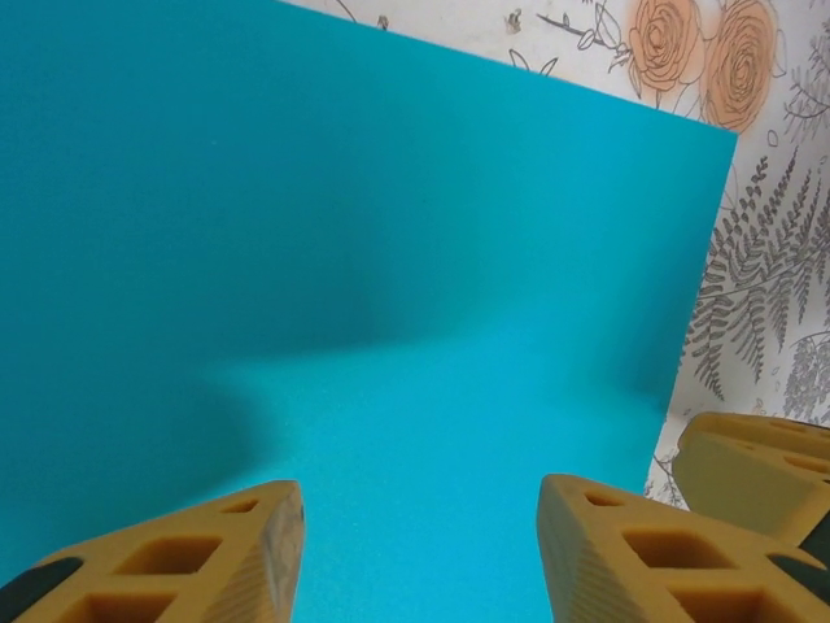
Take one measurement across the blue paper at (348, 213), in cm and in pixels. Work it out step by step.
Physical size ≈ 9.9 cm
Opposite edges: (306, 514), (375, 31)
Size in the image = √((375 - 306)² + (514 - 31)²) = 488 px
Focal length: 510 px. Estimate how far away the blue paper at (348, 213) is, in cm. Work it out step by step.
Distance from the camera = focal length · physical size / size in the image = 510 · 9.9 / 488 = 10.3 cm
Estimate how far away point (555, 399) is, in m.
0.150
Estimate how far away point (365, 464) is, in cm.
11.8
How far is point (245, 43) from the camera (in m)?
0.080
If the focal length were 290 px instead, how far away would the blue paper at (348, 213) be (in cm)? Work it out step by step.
Distance from the camera = focal length · physical size / size in the image = 290 · 9.9 / 488 = 5.9 cm
